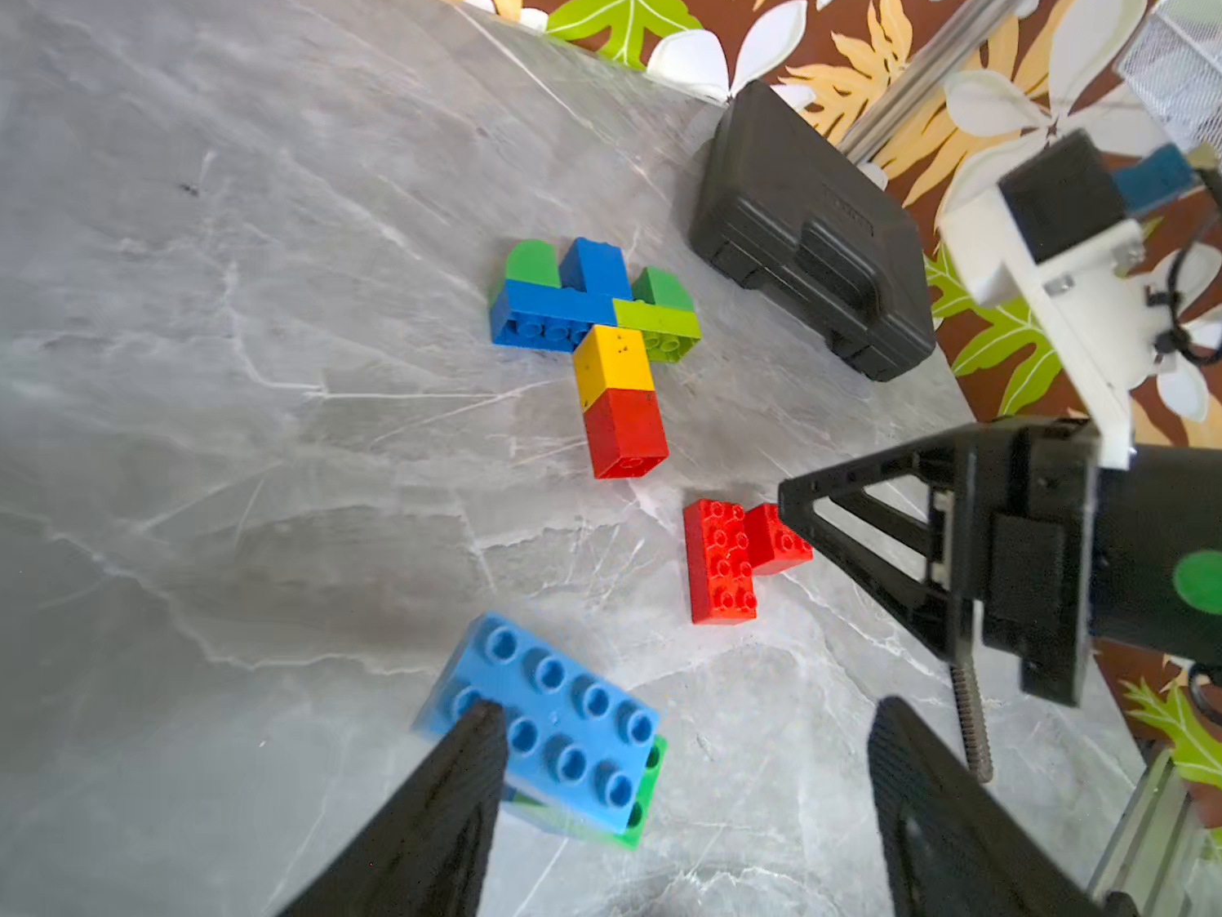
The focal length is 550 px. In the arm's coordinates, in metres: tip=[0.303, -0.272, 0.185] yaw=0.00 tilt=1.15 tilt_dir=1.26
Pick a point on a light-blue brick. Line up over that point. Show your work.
Light-blue brick: at (553, 725)
Spot straight below the gripper: (530, 762)
Gap right in the image ≈ 0.005 m
Gap up in the image ≈ 0.008 m
Image right, in the arm's axes = (cos(yaw), sin(yaw)) = (cos(0.00), sin(0.00)) = (1.000, 0.000)
Image up, in the arm's axes = (-sin(yaw), cos(yaw)) = (0.000, 1.000)
Move = gap right · image right + gap up · image up = 0.005 · (1.000, 0.000) + 0.008 · (0.000, 1.000) = (0.005, 0.008) m
Target = tip + move = (0.303, -0.272) + (0.005, 0.008) = (0.308, -0.264) m
Length of the move = √(0.005² + 0.008²) = 0.009 m
Lined up already (within 0.02 m)? 0.009 < 0.02, so yes
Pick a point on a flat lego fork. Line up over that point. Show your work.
Flat lego fork: at (599, 345)
Spot straight below the gripper: (530, 762)
Gap right in the image ≈ 0.032 m
Gap up in the image ≈ 0.194 m
Image right, in the arm's axes = (cos(yaw), sin(yaw)) = (cos(0.00), sin(0.00)) = (1.000, 0.000)
Image up, in the arm's axes = (-sin(yaw), cos(yaw)) = (0.000, 1.000)
Move = gap right · image right + gap up · image up = 0.032 · (1.000, 0.000) + 0.194 · (0.000, 1.000) = (0.032, 0.194) m
Target = tip + move = (0.303, -0.272) + (0.032, 0.194) = (0.335, -0.078) m
Length of the move = √(0.032² + 0.194²) = 0.197 m
Lined up already (within 0.02 m)? 0.197 ≥ 0.02, so no
